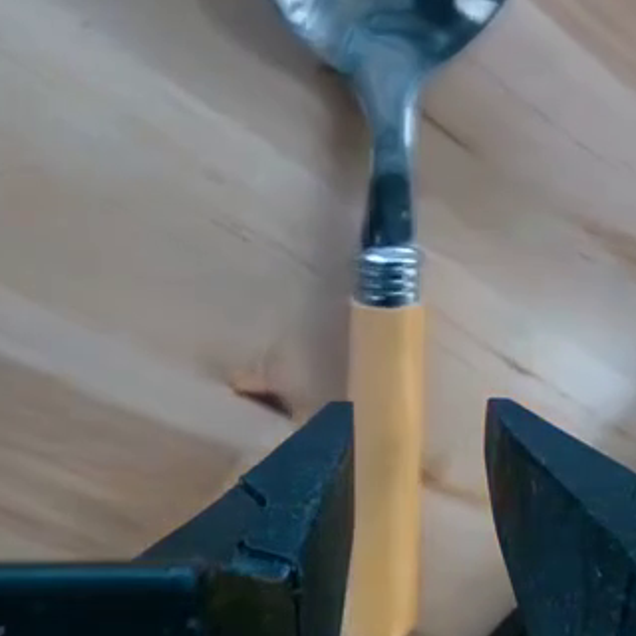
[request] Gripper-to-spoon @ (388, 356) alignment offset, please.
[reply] Left by 0.5 centimeters, then up by 0.5 centimeters
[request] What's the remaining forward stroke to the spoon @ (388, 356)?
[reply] 1.7 centimeters
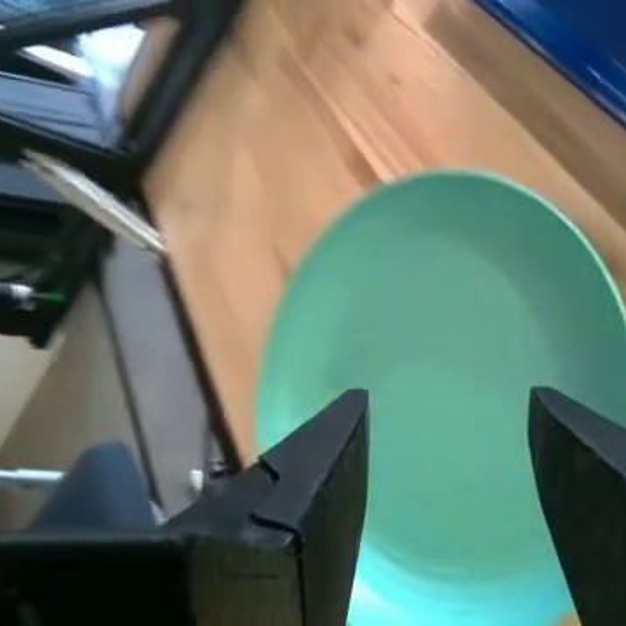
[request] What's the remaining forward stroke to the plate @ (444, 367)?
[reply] 20.1 centimeters
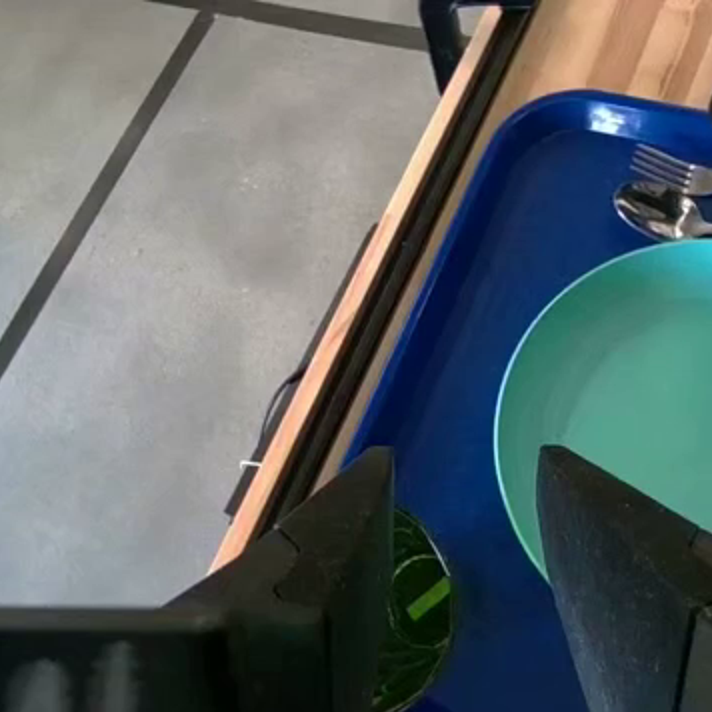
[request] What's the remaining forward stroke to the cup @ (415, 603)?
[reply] 11.7 centimeters
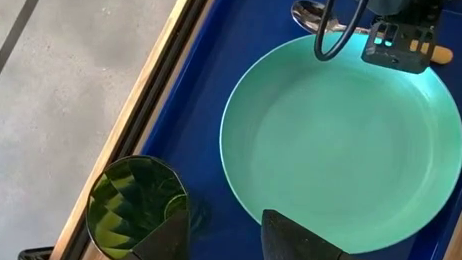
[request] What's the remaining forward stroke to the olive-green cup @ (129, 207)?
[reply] 19.5 centimeters
